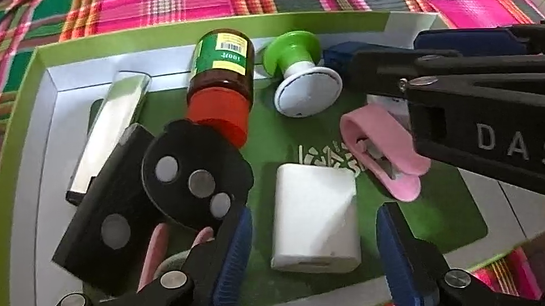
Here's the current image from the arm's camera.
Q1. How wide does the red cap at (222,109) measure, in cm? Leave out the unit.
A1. 1.8

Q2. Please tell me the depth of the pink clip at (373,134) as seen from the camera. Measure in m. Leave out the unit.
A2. 0.151

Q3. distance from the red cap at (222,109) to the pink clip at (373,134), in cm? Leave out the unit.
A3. 6.5

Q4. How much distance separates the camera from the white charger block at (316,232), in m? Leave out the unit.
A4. 0.122

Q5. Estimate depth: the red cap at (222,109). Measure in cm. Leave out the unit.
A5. 13.9

